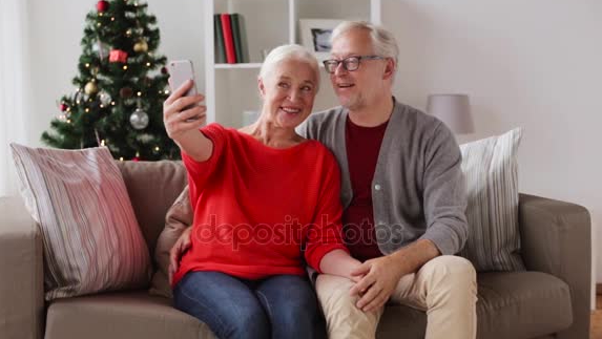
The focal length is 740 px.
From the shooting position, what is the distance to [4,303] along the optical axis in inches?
74.9

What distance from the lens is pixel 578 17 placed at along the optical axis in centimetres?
379

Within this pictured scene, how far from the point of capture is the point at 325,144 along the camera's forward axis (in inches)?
87.4

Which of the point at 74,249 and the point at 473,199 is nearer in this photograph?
the point at 74,249

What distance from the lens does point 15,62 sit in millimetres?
3595

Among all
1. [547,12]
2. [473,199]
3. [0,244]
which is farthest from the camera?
[547,12]

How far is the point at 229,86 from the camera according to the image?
3900 mm

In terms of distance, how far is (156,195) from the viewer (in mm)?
2390

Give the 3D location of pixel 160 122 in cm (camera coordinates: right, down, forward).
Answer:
(-68, -23, 358)

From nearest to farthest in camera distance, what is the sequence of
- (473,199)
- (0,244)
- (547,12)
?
1. (0,244)
2. (473,199)
3. (547,12)

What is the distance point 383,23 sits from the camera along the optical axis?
387cm

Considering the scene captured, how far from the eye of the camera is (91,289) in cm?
203

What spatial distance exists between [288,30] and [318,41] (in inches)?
12.0

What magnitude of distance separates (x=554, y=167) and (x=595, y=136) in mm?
255

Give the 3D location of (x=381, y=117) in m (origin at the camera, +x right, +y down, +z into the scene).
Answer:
(0.24, -0.16, 2.21)

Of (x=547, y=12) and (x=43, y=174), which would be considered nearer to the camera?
(x=43, y=174)

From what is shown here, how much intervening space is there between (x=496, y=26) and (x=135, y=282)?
2498 millimetres

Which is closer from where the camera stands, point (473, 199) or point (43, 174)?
point (43, 174)

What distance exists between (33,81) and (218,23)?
1098 mm

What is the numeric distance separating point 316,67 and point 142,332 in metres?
0.87

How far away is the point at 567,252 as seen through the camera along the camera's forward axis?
7.37 feet

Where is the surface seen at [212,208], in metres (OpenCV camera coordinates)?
(-0.24, 0.11, 2.00)

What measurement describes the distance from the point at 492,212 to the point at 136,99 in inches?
75.4
